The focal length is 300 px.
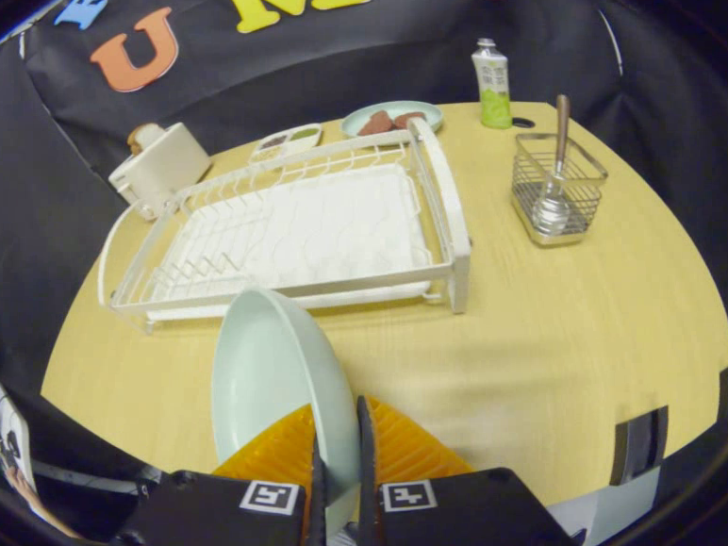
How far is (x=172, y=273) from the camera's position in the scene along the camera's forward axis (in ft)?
1.247

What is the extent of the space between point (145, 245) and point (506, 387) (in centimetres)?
44.3

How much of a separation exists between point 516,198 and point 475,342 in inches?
7.98

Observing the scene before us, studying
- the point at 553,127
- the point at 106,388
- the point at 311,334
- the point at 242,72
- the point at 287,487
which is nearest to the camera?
the point at 287,487

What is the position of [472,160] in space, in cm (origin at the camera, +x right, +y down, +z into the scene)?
(16.5, -19.3, 40.7)

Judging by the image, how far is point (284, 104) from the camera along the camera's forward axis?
66.1 cm

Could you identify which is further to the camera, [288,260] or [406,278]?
[288,260]

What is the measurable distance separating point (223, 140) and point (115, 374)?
0.757m

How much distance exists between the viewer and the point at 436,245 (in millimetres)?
304

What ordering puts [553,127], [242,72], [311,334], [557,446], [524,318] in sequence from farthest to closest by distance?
[242,72], [553,127], [524,318], [557,446], [311,334]

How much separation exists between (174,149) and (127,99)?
417 millimetres

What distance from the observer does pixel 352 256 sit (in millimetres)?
318

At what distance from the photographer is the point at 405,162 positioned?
0.429 metres

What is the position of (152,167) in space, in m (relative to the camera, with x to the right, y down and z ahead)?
(-0.396, -0.237, 0.439)

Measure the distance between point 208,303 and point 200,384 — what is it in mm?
112

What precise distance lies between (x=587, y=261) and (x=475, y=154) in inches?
10.33

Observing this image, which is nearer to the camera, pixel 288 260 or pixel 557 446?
pixel 557 446

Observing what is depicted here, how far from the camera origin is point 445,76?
1.920 feet

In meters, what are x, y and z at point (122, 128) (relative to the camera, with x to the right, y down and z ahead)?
(-0.738, -0.533, 0.602)

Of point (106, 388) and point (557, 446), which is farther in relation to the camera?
point (106, 388)

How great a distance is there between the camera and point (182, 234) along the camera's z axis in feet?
1.393

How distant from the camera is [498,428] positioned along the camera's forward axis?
18.4 centimetres

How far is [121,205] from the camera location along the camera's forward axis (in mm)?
802
